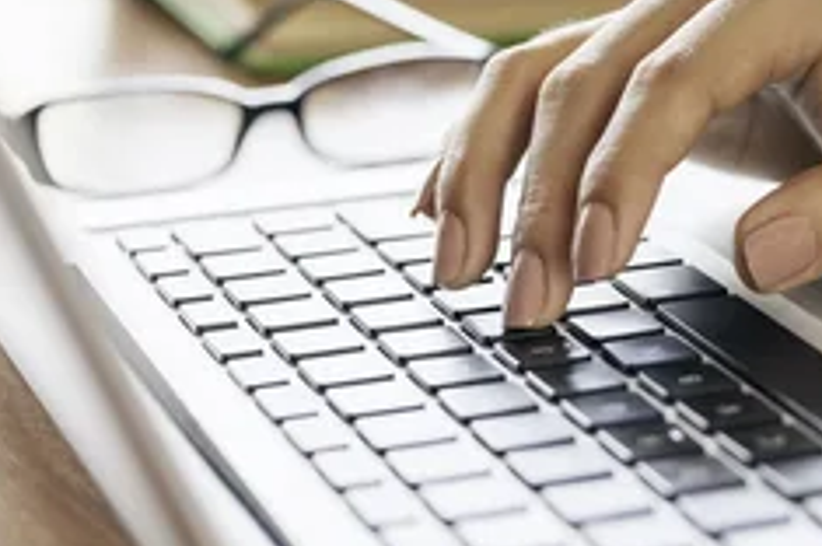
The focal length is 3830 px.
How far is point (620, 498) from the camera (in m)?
0.701
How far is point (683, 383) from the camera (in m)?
0.753
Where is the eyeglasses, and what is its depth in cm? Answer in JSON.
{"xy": [225, 113], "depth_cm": 99.5}
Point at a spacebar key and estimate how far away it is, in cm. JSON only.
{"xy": [795, 372], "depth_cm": 75.6}
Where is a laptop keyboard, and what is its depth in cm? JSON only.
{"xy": [617, 460], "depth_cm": 71.9}
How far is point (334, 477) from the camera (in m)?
0.716
